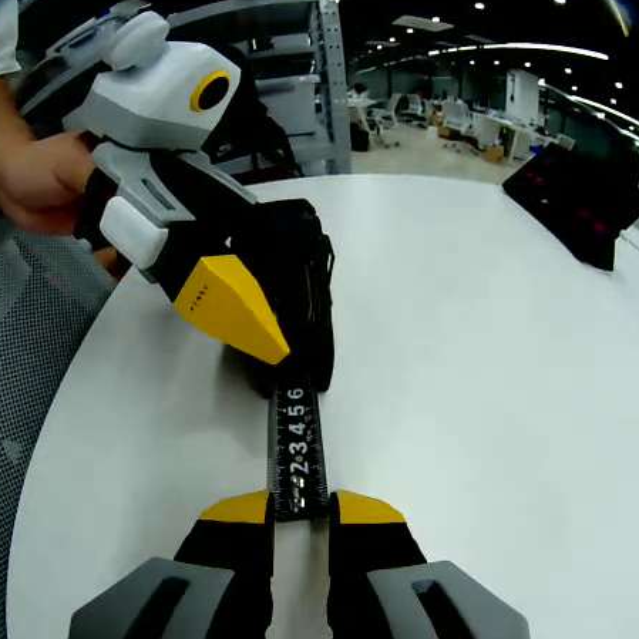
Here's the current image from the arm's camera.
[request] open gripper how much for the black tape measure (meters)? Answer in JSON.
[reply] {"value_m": 0.022}
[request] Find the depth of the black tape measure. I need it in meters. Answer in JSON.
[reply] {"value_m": 0.124}
